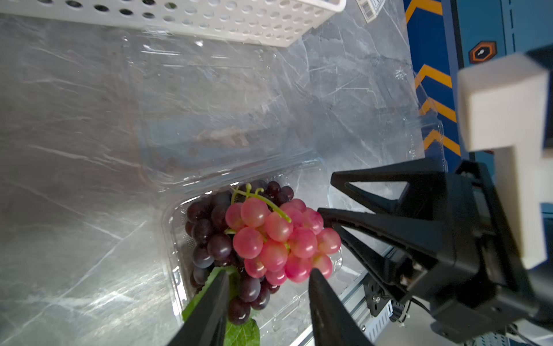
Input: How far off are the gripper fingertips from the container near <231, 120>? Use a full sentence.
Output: Right now, the container near <231, 120> is 16.3cm from the gripper tips.
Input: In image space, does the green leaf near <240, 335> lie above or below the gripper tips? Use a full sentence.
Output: The green leaf near <240, 335> appears below the gripper tips in the image.
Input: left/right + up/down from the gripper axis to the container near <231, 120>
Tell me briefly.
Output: Shift 4.3cm to the left and 3.7cm up.
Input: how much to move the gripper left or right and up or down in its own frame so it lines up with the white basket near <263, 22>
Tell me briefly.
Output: It's 0.6cm to the left and 12.4cm up.
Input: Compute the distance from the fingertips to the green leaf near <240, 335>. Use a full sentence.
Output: The green leaf near <240, 335> is located 9.9cm from the end effector's fingertips.
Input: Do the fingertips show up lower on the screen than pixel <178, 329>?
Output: No.
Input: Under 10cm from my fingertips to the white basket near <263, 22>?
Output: no
